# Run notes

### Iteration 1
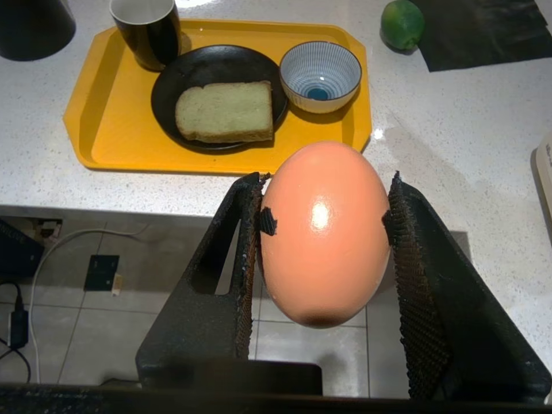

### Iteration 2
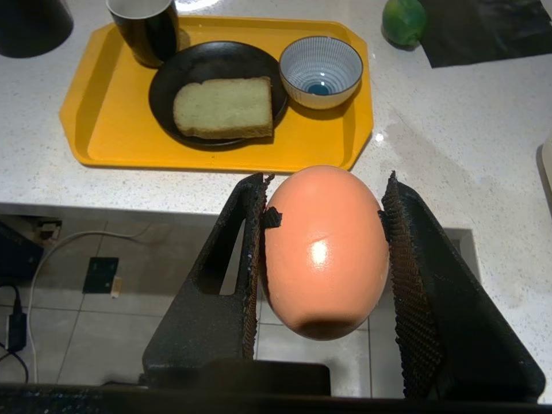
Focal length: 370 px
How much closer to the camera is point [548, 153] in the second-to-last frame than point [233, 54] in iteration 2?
11 centimetres
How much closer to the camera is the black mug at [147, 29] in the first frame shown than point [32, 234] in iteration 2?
87 centimetres
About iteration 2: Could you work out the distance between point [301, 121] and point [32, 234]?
around 127 centimetres
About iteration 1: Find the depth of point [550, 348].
around 41 centimetres
